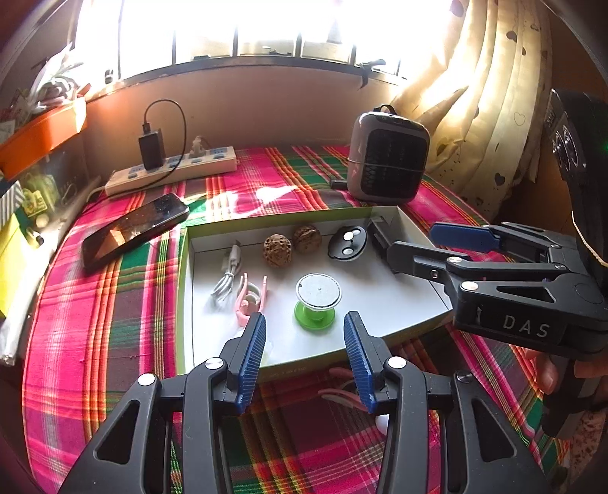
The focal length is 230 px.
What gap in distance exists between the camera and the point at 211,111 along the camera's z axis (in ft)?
1.350

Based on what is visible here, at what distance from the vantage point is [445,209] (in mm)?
360

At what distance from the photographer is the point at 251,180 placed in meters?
0.347

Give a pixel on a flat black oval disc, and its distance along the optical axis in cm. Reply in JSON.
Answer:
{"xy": [348, 243], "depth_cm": 23.0}

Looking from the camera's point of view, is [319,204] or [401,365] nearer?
[401,365]

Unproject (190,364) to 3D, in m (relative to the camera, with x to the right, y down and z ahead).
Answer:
(-0.078, 0.073, 0.136)

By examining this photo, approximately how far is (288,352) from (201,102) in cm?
51.0

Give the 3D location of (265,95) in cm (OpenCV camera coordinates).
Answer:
(-8.5, -36.0, 42.1)

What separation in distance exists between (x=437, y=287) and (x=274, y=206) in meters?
0.221

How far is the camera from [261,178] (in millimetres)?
363

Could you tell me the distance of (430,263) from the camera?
10.9 centimetres

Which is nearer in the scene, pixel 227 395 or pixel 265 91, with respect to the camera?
pixel 227 395

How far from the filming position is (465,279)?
3.51 inches

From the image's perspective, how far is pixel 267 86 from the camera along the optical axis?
16.07 inches

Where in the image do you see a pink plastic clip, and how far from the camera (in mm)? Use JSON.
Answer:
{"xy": [249, 298], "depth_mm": 180}

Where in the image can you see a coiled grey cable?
(230, 274)

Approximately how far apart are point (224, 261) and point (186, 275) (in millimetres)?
42

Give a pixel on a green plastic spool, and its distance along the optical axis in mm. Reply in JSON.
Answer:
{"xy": [317, 300], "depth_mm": 161}

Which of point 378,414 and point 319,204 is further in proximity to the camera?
point 319,204

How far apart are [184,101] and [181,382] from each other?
533mm

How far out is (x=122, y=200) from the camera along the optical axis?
30.1 cm
